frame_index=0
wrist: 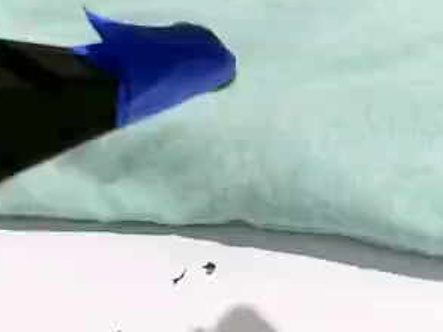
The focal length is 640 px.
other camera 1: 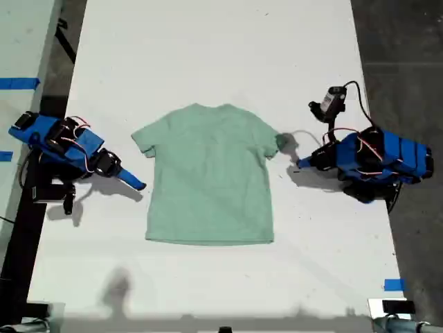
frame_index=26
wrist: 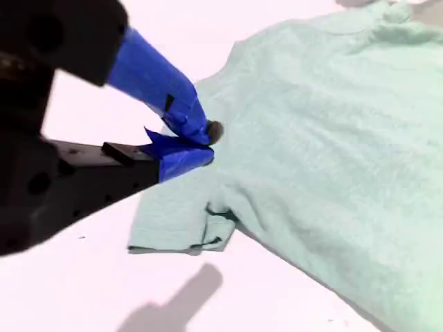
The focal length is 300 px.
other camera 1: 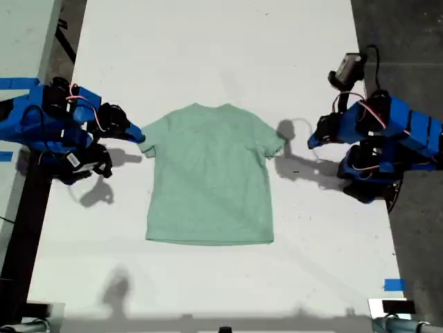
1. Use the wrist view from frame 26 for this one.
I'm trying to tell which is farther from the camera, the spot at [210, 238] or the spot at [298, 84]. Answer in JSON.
{"estimate": "spot at [298, 84]"}
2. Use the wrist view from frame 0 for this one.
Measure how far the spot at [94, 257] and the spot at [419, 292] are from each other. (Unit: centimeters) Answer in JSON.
{"estimate_cm": 7.4}
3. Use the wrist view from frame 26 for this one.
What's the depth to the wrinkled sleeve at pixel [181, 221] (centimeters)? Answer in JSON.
{"estimate_cm": 18.6}
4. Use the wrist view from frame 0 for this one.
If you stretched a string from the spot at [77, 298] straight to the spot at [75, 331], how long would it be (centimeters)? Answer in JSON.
{"estimate_cm": 0.9}
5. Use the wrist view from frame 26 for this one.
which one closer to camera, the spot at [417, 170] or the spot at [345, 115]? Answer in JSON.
{"estimate": "spot at [417, 170]"}
